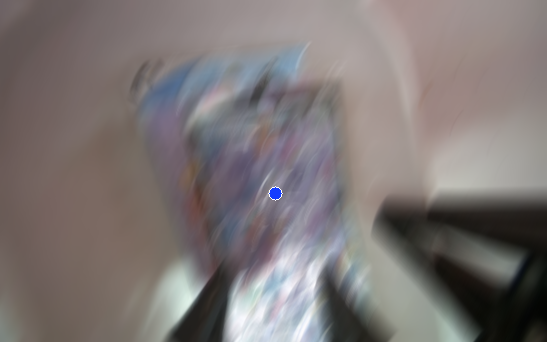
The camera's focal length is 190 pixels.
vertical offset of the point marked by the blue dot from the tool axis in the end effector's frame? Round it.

up 2 cm

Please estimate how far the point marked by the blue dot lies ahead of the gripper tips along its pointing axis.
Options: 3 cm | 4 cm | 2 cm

4 cm

